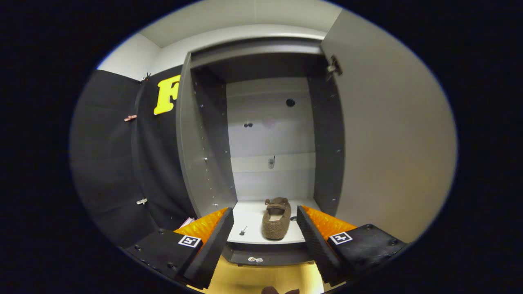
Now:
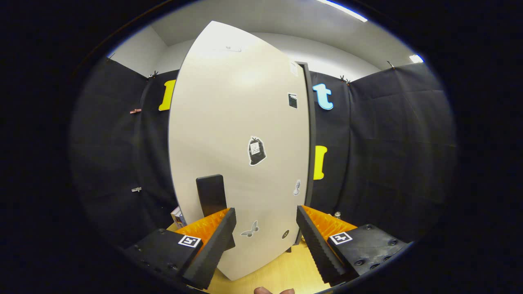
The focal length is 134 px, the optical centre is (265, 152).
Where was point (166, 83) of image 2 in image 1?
[159, 84]
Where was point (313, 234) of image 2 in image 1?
on the gripper
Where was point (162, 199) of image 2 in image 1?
[169, 209]
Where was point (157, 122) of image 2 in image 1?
[154, 128]
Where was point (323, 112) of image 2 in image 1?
hidden
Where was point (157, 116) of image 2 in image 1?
[153, 121]
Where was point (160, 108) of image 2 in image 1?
[155, 112]
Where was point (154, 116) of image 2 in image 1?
[150, 122]
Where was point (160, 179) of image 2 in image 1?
[165, 190]
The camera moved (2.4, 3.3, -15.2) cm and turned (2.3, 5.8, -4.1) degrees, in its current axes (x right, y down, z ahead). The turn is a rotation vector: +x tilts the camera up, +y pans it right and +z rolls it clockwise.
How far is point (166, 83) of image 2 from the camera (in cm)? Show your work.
Match in image 1: (159, 84)
Lens distortion: too large to triangulate
Depth ≈ 69.0 cm
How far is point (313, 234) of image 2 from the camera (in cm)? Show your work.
Match in image 1: it moves with the camera, so can't triangulate
Depth ≈ 8.3 cm
